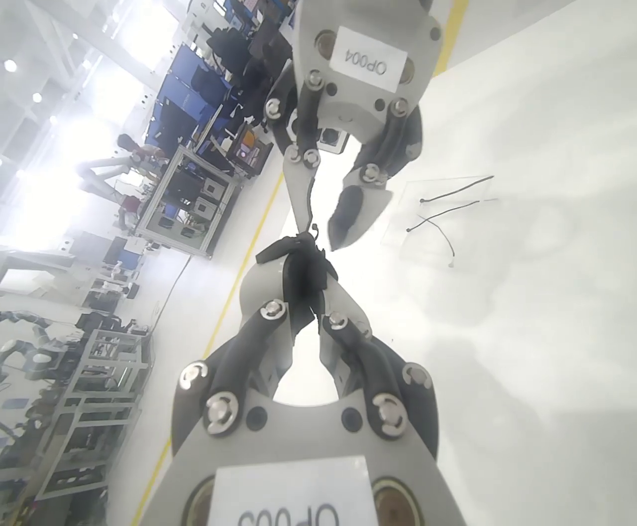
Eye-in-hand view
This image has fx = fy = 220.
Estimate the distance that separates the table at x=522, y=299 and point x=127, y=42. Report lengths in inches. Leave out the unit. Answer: 236.6
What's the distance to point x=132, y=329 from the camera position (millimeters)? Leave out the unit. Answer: 3924
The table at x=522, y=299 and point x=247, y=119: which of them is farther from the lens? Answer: point x=247, y=119
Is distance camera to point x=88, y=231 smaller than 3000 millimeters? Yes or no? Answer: no
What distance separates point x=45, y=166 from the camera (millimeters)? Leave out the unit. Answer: 3700
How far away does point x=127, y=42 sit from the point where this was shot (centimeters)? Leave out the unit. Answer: 370.7
